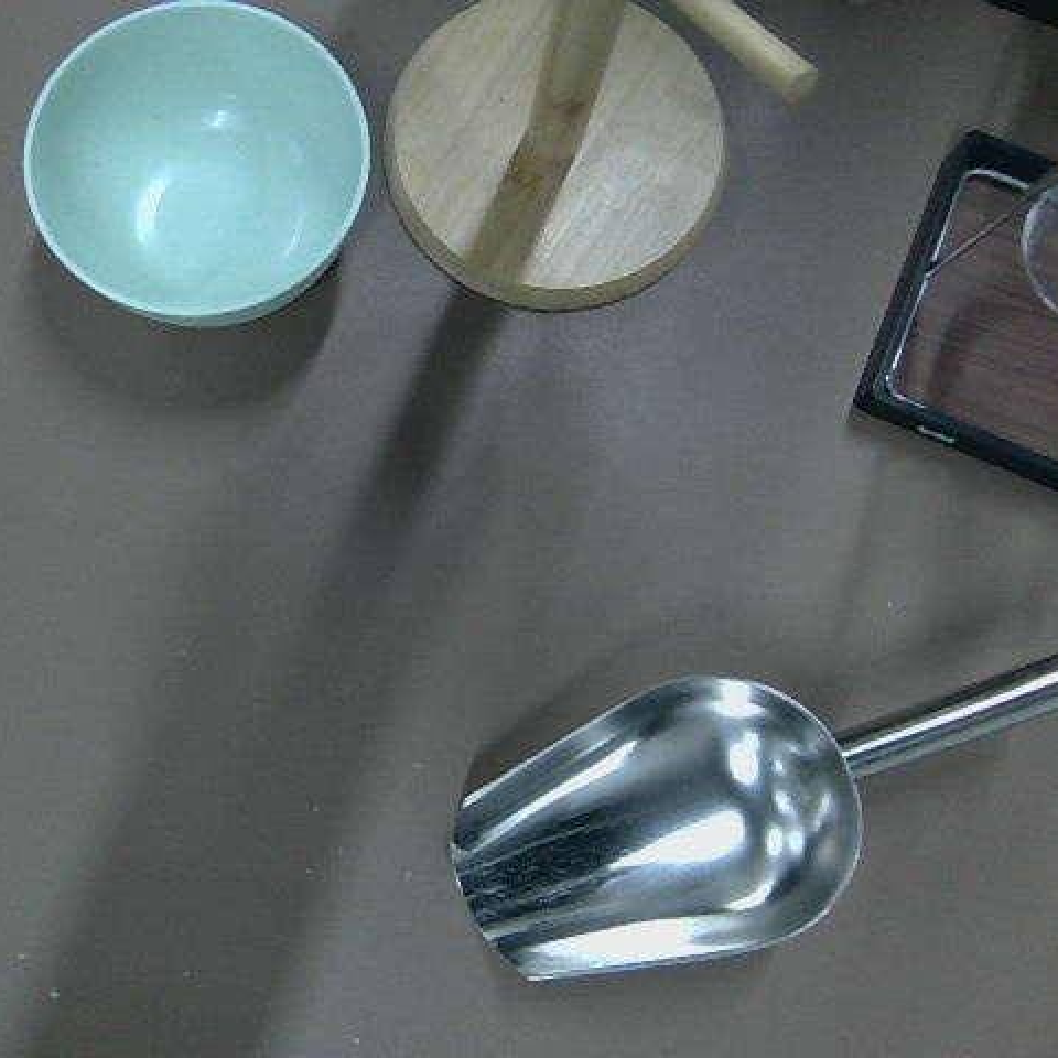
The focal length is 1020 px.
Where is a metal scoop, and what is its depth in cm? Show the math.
Pixel: (682, 832)
Opposite edges: (757, 684), (790, 936)
Span in pixels = √((790 − 757)² + (936 − 684)²) = 254 px
True span ≈ 9.0 cm
Distance = focal length × true span / span in pixels = 1020 × 9.0 / 254 = 36.1 cm
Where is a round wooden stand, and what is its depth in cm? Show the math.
Pixel: (556, 144)
Opposite edges: (386, 154), (724, 154)
Span in pixels = 724 − 386 = 338 px
True span ≈ 14.7 cm
Distance = focal length × true span / span in pixels = 1020 × 14.7 / 338 = 44.4 cm
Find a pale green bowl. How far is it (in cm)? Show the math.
Pixel: (197, 153)
Opposite edges: (40, 92), (350, 225)
Span in pixels = √((350 − 40)² + (225 − 92)²) = 337 px
True span ≈ 13.3 cm
Distance = focal length × true span / span in pixels = 1020 × 13.3 / 337 = 40.3 cm
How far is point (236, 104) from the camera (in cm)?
43.8
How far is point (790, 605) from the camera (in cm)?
42.0
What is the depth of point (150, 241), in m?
0.438
